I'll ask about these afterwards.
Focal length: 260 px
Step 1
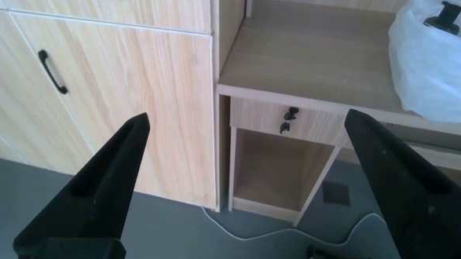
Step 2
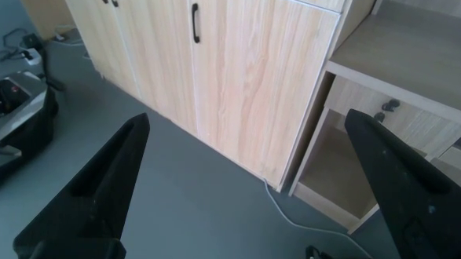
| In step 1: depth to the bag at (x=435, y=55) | 436 mm. |
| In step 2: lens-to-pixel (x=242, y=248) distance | 924 mm. |
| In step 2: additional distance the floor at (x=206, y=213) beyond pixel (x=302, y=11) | 437 mm. |
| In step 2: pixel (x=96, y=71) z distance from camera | 1426 mm. |
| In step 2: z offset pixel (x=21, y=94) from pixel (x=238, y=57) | 310 mm. |
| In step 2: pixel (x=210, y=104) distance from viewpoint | 925 mm. |
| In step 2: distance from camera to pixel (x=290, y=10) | 570 mm. |
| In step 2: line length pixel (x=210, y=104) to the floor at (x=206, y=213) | 423 mm. |
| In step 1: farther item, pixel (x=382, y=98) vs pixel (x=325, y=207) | Pixel (x=325, y=207). |
